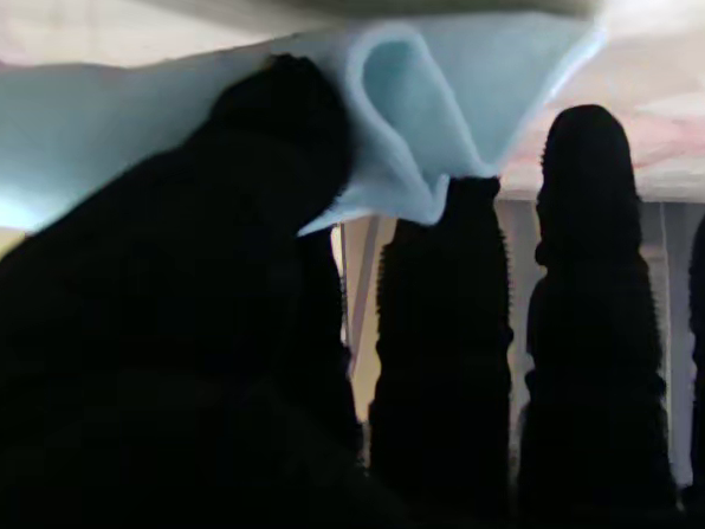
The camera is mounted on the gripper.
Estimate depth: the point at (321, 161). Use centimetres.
8.7 cm, roughly.
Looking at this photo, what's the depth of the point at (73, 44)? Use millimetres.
It's 172 mm away.
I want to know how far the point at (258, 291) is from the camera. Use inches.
2.8 in or so.
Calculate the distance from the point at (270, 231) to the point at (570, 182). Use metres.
Straight line: 0.070 m.
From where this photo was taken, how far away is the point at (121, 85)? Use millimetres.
118 mm.
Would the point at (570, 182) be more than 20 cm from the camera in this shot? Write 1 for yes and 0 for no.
0
